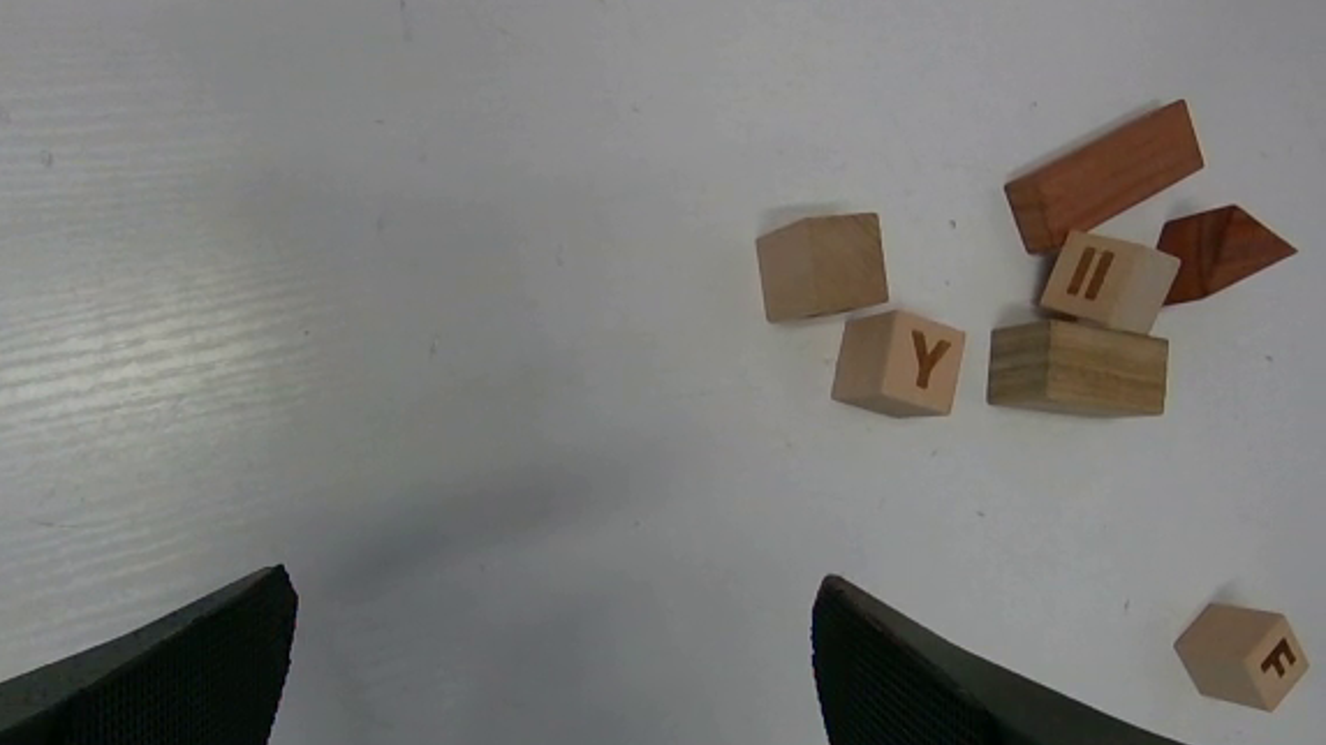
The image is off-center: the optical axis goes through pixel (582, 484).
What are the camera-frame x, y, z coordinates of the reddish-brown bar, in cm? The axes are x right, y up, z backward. 20.3, 11.9, -34.9
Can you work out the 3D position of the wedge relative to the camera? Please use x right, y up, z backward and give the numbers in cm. 25.2, 9.2, -35.1
